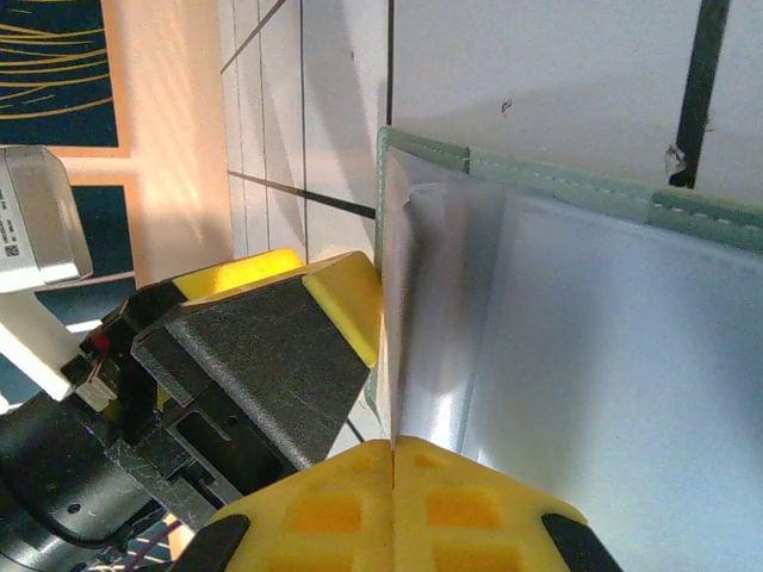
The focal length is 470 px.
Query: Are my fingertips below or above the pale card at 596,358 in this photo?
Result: below
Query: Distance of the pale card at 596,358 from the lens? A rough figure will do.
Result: 8 centimeters
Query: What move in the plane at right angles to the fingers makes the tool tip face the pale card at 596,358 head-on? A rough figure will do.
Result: 4 centimeters to the right, 3 centimeters up
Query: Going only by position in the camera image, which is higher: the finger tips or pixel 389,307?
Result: pixel 389,307
